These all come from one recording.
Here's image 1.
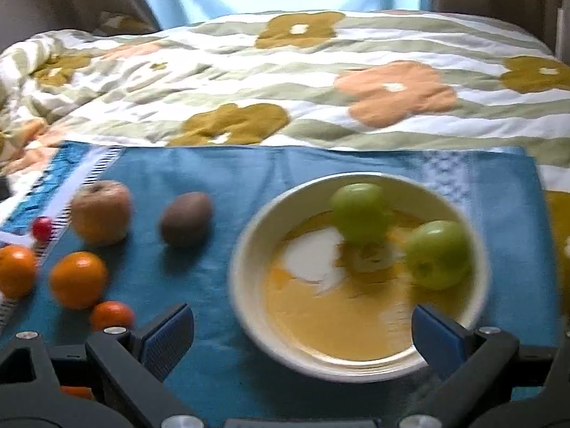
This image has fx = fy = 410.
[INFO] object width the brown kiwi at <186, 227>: 0.050 meters
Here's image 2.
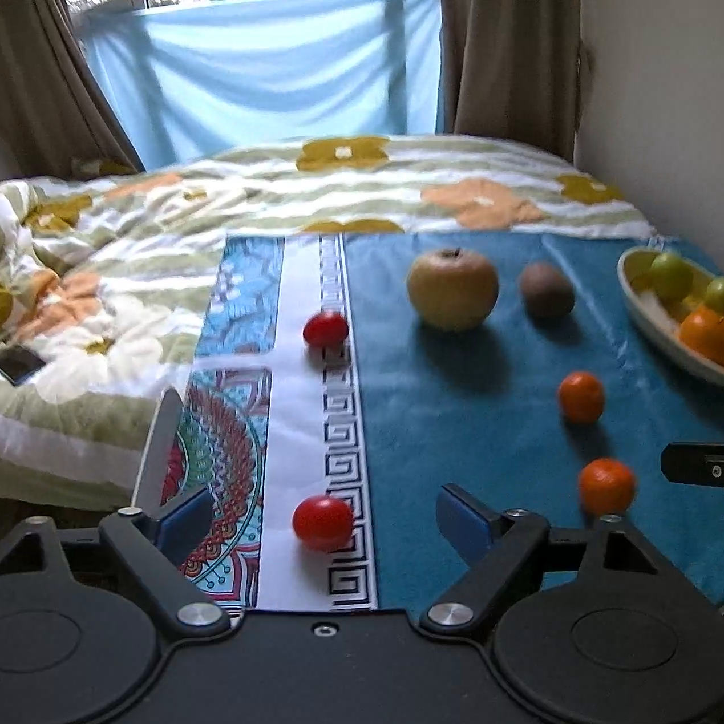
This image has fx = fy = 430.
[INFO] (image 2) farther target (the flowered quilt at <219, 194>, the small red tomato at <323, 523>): The flowered quilt
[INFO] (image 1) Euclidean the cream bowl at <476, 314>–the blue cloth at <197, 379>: 0.209 meters
